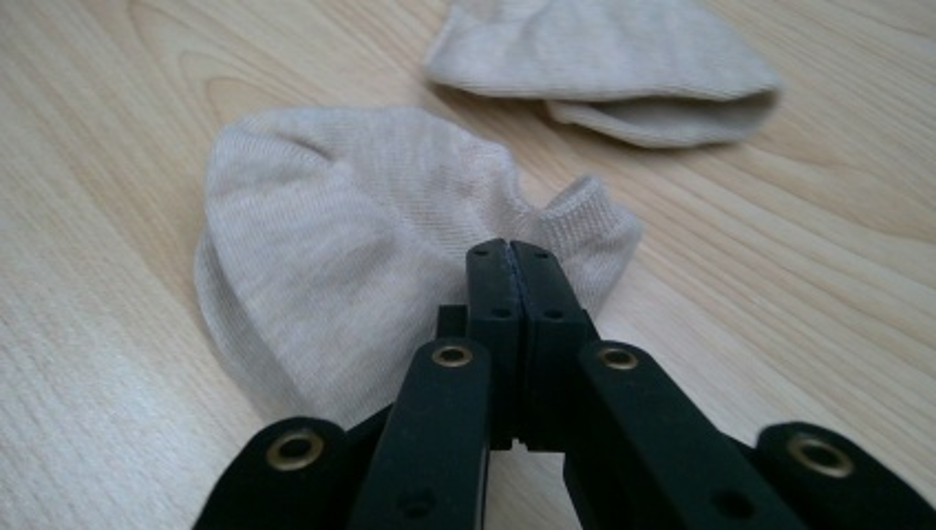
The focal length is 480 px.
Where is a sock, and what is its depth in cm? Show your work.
Location: (641, 71)
Endpoints: (427, 73), (773, 73)
Apparent span = 773 - 427 = 346 px
Real span ≈ 9.9 cm
Depth = focal length × real span / apparent span = 480 × 9.9 / 346 = 13.7 cm
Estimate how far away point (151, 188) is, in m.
0.124
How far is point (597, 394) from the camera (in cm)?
6.2
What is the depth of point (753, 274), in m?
0.131
